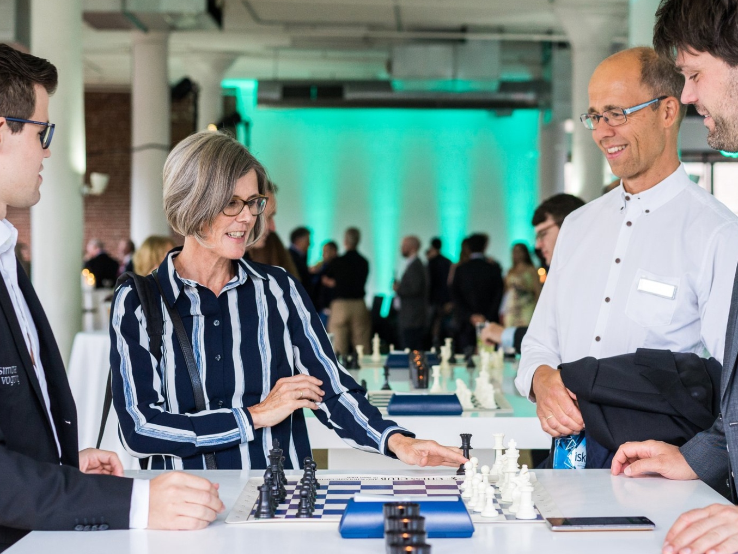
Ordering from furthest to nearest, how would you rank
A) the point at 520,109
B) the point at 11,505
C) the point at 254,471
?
the point at 520,109
the point at 254,471
the point at 11,505

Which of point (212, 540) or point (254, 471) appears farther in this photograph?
point (254, 471)

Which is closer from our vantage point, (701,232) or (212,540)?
(212,540)

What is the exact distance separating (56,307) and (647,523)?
25.0ft

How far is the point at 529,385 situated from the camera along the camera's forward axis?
2.57m

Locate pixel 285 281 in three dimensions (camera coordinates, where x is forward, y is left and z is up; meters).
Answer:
(2.40, 0.20, -0.01)

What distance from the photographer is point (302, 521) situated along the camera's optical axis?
5.25 feet

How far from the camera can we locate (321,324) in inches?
95.9

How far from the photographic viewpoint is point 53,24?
8386 millimetres

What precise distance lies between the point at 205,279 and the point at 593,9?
10.4m

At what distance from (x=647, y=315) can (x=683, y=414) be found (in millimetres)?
337

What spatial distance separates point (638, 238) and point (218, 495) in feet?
4.43

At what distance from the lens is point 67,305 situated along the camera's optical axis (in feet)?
28.1

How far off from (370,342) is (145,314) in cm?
790

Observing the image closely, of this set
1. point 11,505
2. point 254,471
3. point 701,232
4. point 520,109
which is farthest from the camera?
point 520,109

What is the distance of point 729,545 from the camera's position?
1.37 m

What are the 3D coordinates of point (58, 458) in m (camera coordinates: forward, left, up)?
(1.75, 0.53, -0.31)

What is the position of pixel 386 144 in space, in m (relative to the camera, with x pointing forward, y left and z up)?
(17.80, -0.31, 2.34)

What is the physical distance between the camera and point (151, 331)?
2.18 meters

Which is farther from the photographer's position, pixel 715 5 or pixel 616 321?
pixel 616 321

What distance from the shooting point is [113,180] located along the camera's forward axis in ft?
59.5

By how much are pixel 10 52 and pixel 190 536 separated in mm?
868

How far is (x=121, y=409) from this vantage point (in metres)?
2.10
